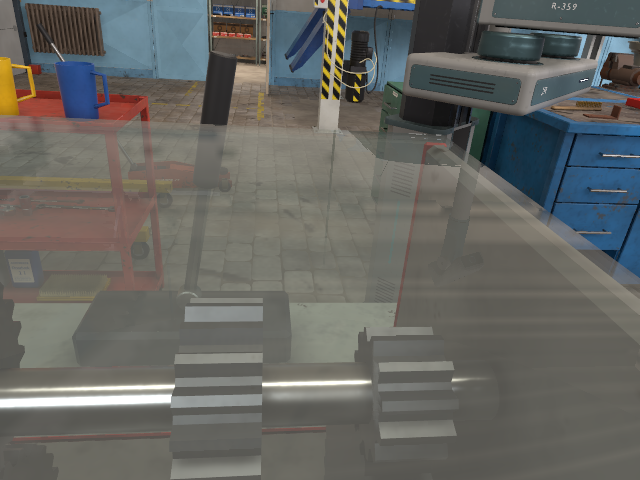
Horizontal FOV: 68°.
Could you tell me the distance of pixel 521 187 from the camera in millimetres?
2174

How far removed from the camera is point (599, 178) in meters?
1.91

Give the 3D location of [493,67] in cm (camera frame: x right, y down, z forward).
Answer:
(34.2, -34.0, 92.7)

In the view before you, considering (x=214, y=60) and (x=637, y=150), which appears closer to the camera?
(x=214, y=60)

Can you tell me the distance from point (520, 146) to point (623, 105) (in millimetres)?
580

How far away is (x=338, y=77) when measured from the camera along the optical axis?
4.74 m

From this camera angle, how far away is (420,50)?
1.20m

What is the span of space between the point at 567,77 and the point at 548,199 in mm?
943

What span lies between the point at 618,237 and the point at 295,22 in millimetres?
6399

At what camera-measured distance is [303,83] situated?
7667 millimetres

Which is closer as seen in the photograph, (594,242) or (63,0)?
(594,242)

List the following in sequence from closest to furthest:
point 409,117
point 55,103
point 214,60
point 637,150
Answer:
point 214,60 → point 409,117 → point 55,103 → point 637,150

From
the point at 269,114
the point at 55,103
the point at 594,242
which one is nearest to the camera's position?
the point at 55,103

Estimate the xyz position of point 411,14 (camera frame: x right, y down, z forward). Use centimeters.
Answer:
(143.5, -353.6, 737.9)

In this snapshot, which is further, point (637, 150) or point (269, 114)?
point (269, 114)

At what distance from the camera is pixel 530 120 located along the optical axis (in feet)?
6.92

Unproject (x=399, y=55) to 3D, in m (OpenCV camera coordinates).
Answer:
(1.290, -2.993, 7.632)

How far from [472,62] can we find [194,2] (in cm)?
709.6

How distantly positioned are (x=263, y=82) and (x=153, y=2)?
1.96 meters

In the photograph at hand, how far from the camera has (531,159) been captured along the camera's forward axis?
2.10 m

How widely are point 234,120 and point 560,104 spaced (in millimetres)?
3692

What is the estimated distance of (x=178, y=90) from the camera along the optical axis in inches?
260.00

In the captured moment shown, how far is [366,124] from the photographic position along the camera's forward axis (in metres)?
5.46
